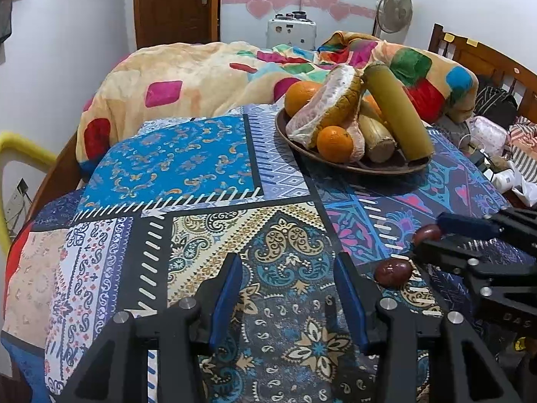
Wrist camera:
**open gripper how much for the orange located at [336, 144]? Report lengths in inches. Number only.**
1.3

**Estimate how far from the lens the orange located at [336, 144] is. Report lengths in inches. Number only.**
7.5

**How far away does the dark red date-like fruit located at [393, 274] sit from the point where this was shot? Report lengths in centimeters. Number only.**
13.8

